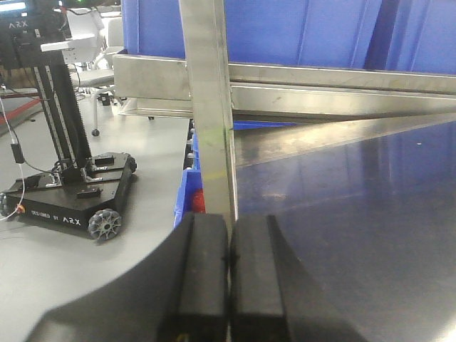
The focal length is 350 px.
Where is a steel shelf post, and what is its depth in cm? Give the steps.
Location: (211, 107)
Edge pixels: (194, 121), (232, 117)
Size in pixels = √((232 - 194)² + (121 - 117)²) = 38 px
Actual size ≈ 6.4 cm
Depth = focal length × actual size / size in pixels = 350 × 6.4 / 38 = 58.9 cm
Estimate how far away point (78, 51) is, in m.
1.509
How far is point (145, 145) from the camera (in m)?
2.614
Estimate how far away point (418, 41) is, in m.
0.627
